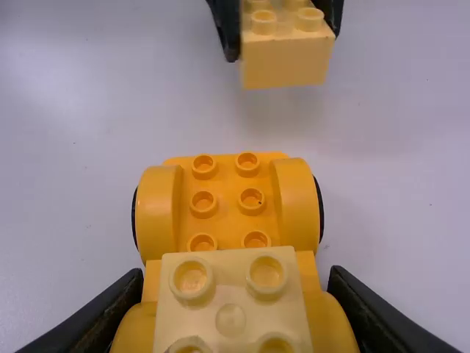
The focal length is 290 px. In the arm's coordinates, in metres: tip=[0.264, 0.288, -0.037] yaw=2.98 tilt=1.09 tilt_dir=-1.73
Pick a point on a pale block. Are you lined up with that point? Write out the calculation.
Pale block: pixel (231, 295)
Where the gripper would land if lowered straight down: (237, 285)
Offset right in the picture ≈ -0.001 m
Offset up in the picture ≈ -0.011 m
Picture right, in the arm's axes = (cos(yaw), sin(yaw)) = (cos(2.98), sin(2.98)) = (-0.987, 0.161)
Picture up, in the arm's axes = (-sin(yaw), cos(yaw)) = (-0.161, -0.987)
Move = offset right * picture right + offset up * picture up = -0.001 * (-0.987, 0.161) + (-0.011) * (-0.161, -0.987) = (0.003, 0.011) m
New position = tip + move = (0.264, 0.288) + (0.003, 0.011) = (0.267, 0.299) m
Distance to move = sqrt(0.003^2 + 0.011^2) = 0.011 m
Lined up (within 0.02 m)? 0.011 < 0.02, so yes
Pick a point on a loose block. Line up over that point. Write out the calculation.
Loose block: pixel (286, 62)
Where the gripper would land if lowered straight down: (237, 285)
Offset right in the picture ≈ 0.018 m
Offset up in the picture ≈ 0.065 m
Picture right, in the arm's axes = (cos(yaw), sin(yaw)) = (cos(2.98), sin(2.98)) = (-0.987, 0.161)
Picture up, in the arm's axes = (-sin(yaw), cos(yaw)) = (-0.161, -0.987)
Move = offset right * picture right + offset up * picture up = 0.018 * (-0.987, 0.161) + 0.065 * (-0.161, -0.987) = (-0.028, -0.061) m
New position = tip + move = (0.264, 0.288) + (-0.028, -0.061) = (0.236, 0.227) m
Distance to move = sqrt((-0.028)^2 + (-0.061)^2) = 0.067 m
Already lined up (within 0.02 m)? 0.067 >= 0.02, so no
